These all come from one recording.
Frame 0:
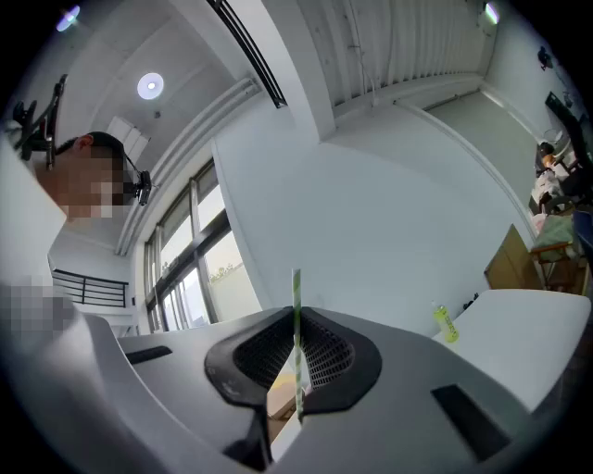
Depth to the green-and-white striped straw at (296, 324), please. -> roughly 0.10 m
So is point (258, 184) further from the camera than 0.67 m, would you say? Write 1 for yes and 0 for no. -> 1
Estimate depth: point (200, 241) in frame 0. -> roughly 1.69 m
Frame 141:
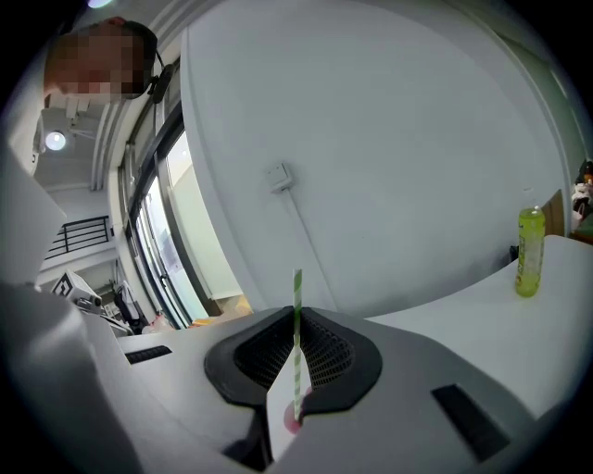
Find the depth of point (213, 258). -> roughly 1.02 m
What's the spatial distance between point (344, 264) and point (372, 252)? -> roughly 0.10 m
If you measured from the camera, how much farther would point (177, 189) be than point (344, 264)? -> roughly 0.63 m
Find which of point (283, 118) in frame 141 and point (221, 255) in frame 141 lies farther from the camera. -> point (221, 255) in frame 141
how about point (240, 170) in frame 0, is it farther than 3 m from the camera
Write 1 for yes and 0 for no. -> 0
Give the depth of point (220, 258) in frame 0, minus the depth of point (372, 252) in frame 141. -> 1.24 m
